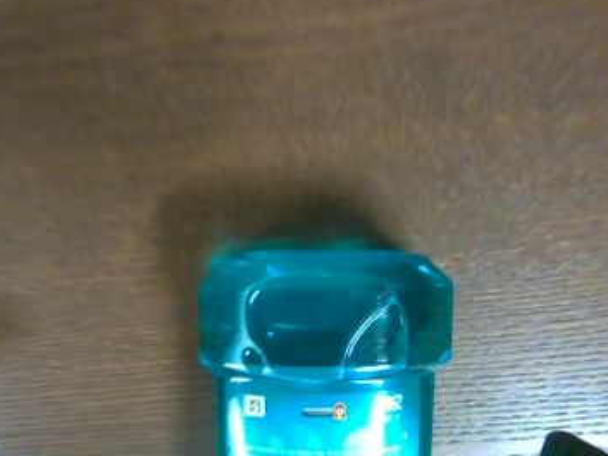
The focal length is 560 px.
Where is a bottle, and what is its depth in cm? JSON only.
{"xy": [322, 319], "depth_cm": 15.8}
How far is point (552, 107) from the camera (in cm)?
18.7
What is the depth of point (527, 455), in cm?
19.9
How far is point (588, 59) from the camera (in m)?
0.18
